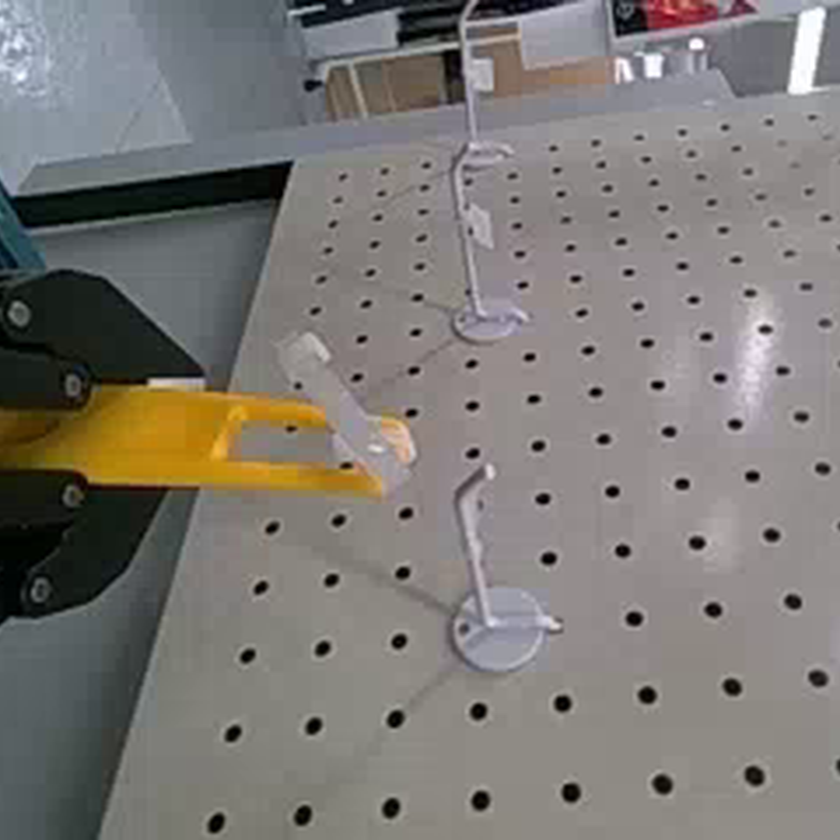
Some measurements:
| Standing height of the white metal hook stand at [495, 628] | 9 cm |
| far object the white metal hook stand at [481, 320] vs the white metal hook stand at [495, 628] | The white metal hook stand at [481, 320] |
